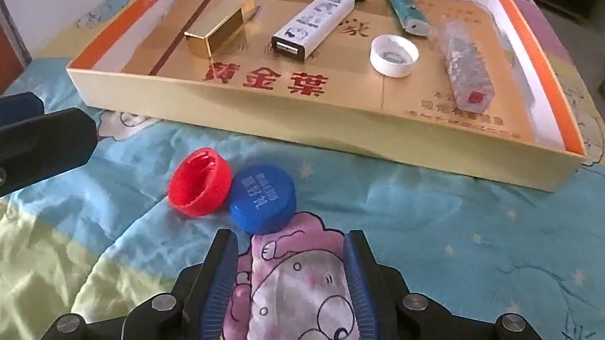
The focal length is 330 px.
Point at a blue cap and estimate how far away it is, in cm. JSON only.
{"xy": [262, 198], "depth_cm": 13.6}
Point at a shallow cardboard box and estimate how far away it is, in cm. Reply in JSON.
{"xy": [299, 128], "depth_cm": 15.8}
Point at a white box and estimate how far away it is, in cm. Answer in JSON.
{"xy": [319, 20], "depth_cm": 21.3}
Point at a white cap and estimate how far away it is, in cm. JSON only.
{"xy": [393, 56], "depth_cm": 20.1}
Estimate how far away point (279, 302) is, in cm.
12.1
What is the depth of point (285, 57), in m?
0.210
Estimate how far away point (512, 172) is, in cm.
14.4
